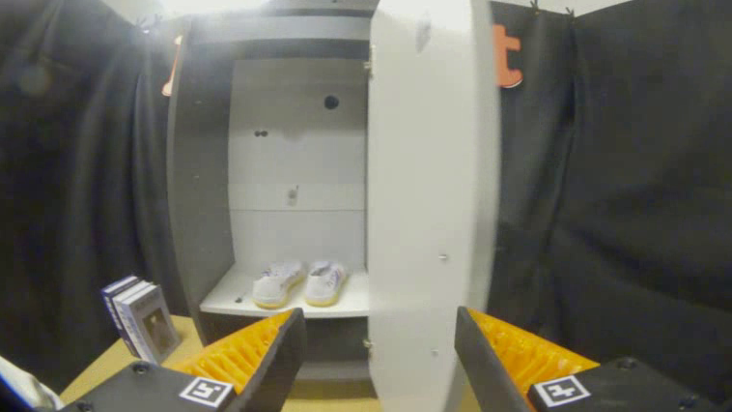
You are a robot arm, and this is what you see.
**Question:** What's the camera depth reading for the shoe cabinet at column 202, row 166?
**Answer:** about 590 millimetres

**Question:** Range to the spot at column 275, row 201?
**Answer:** about 787 millimetres

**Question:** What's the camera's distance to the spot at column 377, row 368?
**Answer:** about 515 millimetres

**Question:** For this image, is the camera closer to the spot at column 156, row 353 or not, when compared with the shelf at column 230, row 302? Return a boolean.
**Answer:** false

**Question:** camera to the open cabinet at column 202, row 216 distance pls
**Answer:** about 592 millimetres

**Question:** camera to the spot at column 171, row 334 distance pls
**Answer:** about 746 millimetres

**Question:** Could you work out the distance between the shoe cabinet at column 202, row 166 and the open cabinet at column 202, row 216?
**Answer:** about 115 millimetres

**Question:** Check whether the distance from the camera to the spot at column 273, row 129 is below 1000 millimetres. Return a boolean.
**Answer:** true

